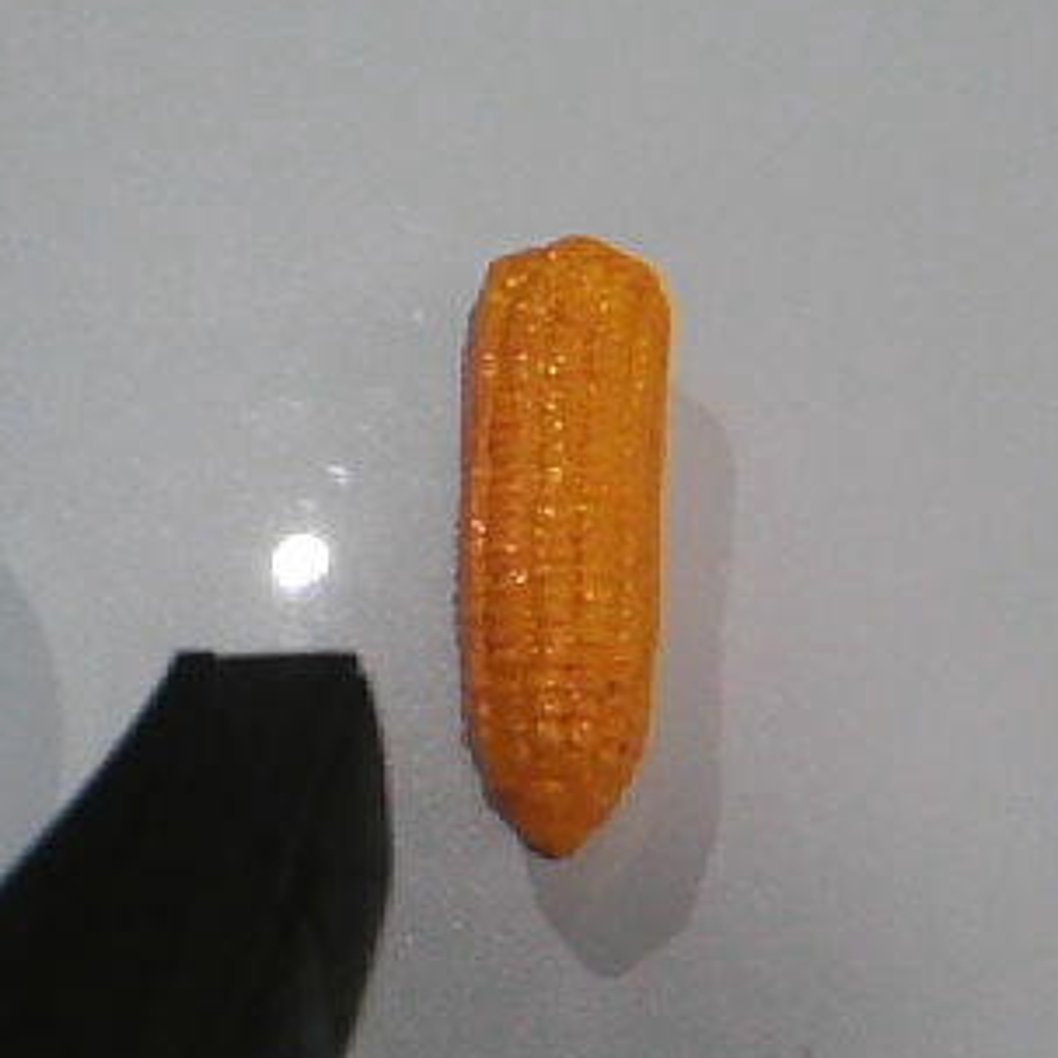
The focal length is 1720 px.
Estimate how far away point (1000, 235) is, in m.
0.434
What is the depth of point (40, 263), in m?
0.444
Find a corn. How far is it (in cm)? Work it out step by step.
Pixel: (570, 312)
Opposite edges: (548, 853), (571, 239)
Span in pixels = √((571 - 548)² + (853 - 239)²) = 614 px
Actual span ≈ 13.2 cm
Depth = focal length × actual span / span in pixels = 1720 × 13.2 / 614 = 37.0 cm
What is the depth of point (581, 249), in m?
0.388
